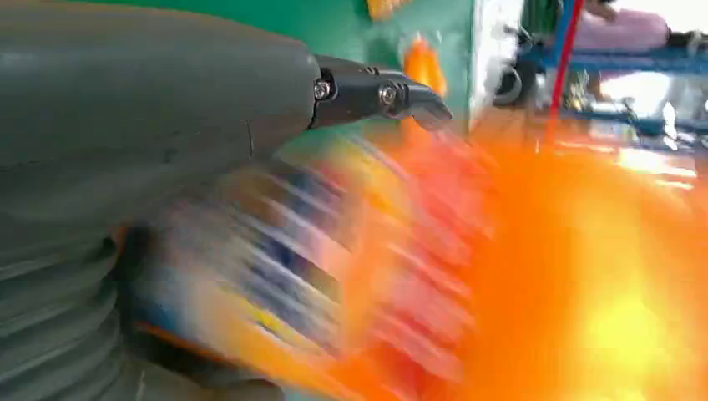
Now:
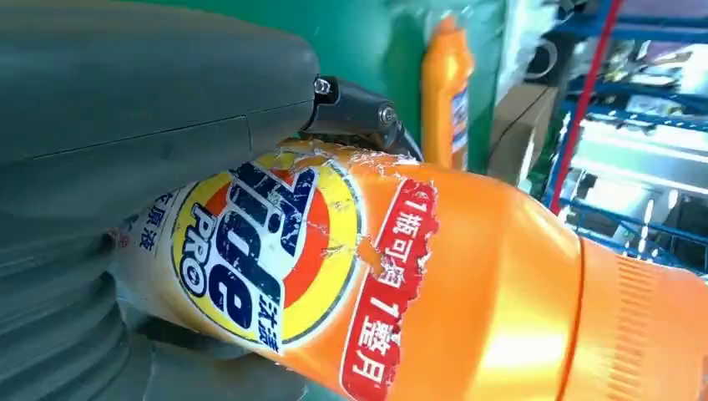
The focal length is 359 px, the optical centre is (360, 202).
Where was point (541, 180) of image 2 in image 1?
hidden
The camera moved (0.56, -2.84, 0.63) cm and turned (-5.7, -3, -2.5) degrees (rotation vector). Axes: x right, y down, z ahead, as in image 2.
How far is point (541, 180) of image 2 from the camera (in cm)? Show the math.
In image 1: hidden, so can't triangulate
Depth by eye ~ 226.7 cm
